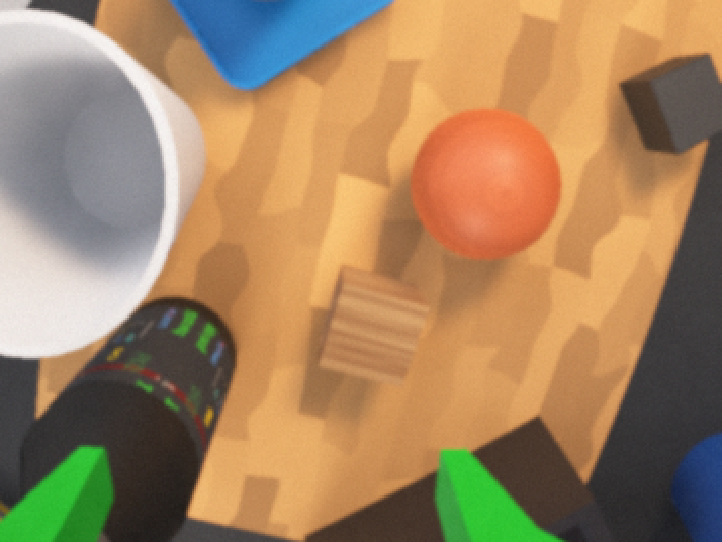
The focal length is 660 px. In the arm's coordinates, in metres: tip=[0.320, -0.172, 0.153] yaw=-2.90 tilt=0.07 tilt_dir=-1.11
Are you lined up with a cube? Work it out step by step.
Cube: pixel (373, 326)
Where the gripper would land: (299, 288)
Offset right in the picture ≈ 0.029 m
Offset up in the picture ≈ -0.006 m
Picture right, in the arm's axes = (cos(yaw), sin(yaw)) = (cos(-2.90), sin(-2.90)) = (-0.971, -0.239)
Picture up, in the arm's axes = (-sin(yaw), cos(yaw)) = (0.239, -0.971)
Move = offset right × picture right + offset up × picture up = 0.029 × (-0.971, -0.239) + (-0.006) × (0.239, -0.971) = (-0.030, -0.001) m
Target = tip + move = (0.320, -0.172) + (-0.030, -0.001) = (0.290, -0.173) m
Length of the move = √((-0.030)² + (-0.001)²) = 0.030 m
Lined up (within 0.02 m)? 0.030 ≥ 0.02, so no
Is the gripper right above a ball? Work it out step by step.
Ball: pixel (486, 185)
Where the gripper would land: (299, 288)
Offset right in the picture ≈ 0.064 m
Offset up in the picture ≈ 0.050 m
Picture right, in the arm's axes = (cos(yaw), sin(yaw)) = (cos(-2.90), sin(-2.90)) = (-0.971, -0.239)
Picture up, in the arm's axes = (-sin(yaw), cos(yaw)) = (0.239, -0.971)
Move = offset right × picture right + offset up × picture up = 0.064 × (-0.971, -0.239) + 0.050 × (0.239, -0.971) = (-0.050, -0.064) m
Target = tip + move = (0.320, -0.172) + (-0.050, -0.064) = (0.270, -0.236) m
Length of the move = √((-0.050)² + (-0.064)²) = 0.081 m
Lined up (within 0.02 m)? 0.081 ≥ 0.02, so no
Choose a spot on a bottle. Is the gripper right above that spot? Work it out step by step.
Bottle: pixel (140, 429)
Where the gripper would land: (299, 288)
Offset right in the picture ≈ -0.040 m
Offset up in the picture ≈ -0.010 m
Picture right, in the arm's axes = (cos(yaw), sin(yaw)) = (cos(-2.90), sin(-2.90)) = (-0.971, -0.239)
Picture up, in the arm's axes = (-sin(yaw), cos(yaw)) = (0.239, -0.971)
Move = offset right × picture right + offset up × picture up = -0.040 × (-0.971, -0.239) + (-0.010) × (0.239, -0.971) = (0.036, 0.019) m
Target = tip + move = (0.320, -0.172) + (0.036, 0.019) = (0.356, -0.153) m
Length of the move = √(0.036² + 0.019²) = 0.041 m
Lined up (within 0.02 m)? 0.041 ≥ 0.02, so no
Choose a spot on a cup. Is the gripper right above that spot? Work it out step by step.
Cup: pixel (33, 183)
Where the gripper would land: (299, 288)
Offset right in the picture ≈ -0.102 m
Offset up in the picture ≈ 0.051 m
Picture right, in the arm's axes = (cos(yaw), sin(yaw)) = (cos(-2.90), sin(-2.90)) = (-0.971, -0.239)
Picture up, in the arm's axes = (-sin(yaw), cos(yaw)) = (0.239, -0.971)
Move = offset right × picture right + offset up × picture up = -0.102 × (-0.971, -0.239) + 0.051 × (0.239, -0.971) = (0.111, -0.025) m
Target = tip + move = (0.320, -0.172) + (0.111, -0.025) = (0.431, -0.197) m
Length of the move = √(0.111² + (-0.025)²) = 0.114 m
Lined up (within 0.02 m)? 0.114 ≥ 0.02, so no
